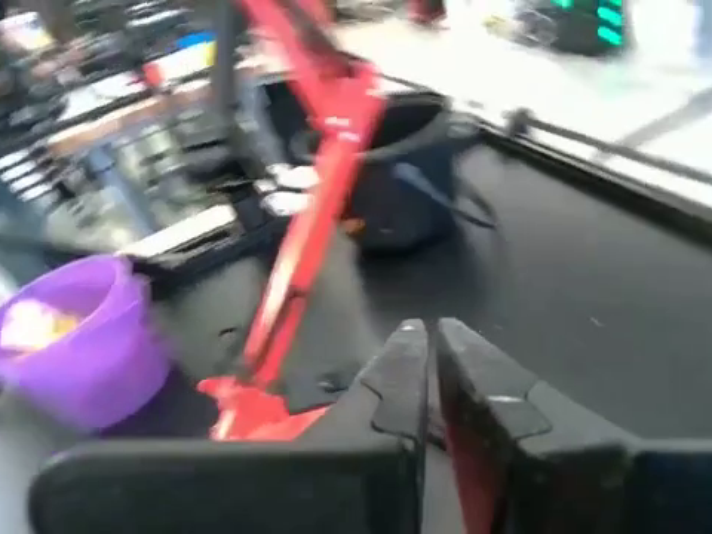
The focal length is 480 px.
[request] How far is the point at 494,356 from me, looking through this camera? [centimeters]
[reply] 8.2 cm.
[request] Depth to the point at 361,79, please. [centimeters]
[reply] 31.1 cm.
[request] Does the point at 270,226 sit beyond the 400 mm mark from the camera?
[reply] Yes.
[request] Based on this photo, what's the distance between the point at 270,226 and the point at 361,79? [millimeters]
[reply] 389 mm.
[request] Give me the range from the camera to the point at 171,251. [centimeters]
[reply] 70.6 cm.
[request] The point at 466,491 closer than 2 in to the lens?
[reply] No.
